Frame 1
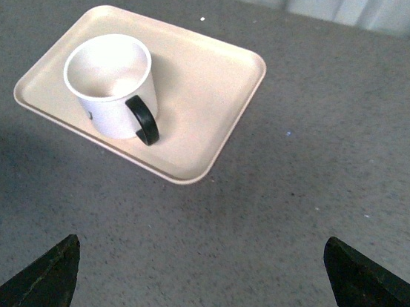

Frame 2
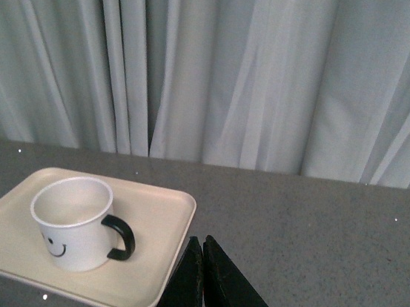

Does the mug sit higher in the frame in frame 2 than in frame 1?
no

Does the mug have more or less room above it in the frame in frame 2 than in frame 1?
more

